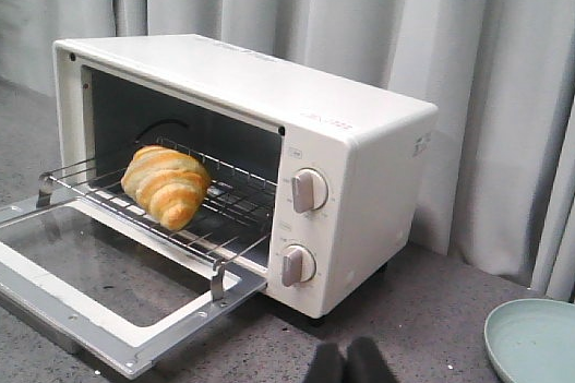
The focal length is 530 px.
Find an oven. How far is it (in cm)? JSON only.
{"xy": [311, 154], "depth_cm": 44.6}
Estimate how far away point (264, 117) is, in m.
0.46
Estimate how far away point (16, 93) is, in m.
1.04
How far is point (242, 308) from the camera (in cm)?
54.6
